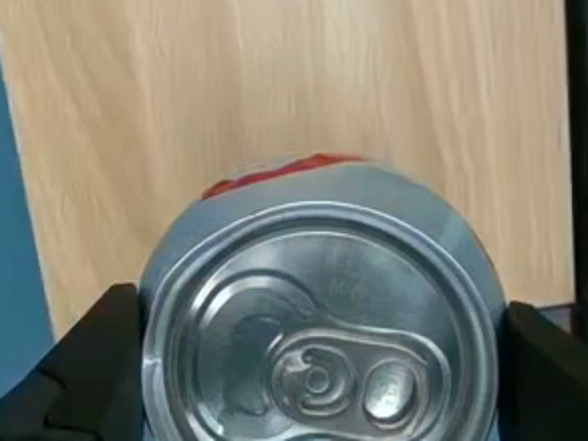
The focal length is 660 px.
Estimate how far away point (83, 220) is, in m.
0.237
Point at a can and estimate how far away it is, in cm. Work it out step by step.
Position in the image: (321, 292)
Endpoints: (143, 349), (494, 349)
Size in pixels = 494 - 143 = 351 px
Actual size ≈ 5.0 cm
Depth = focal length · actual size / size in pixels = 660 · 5.0 / 351 = 9.4 cm
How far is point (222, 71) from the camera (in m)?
0.231
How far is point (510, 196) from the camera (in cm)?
24.4
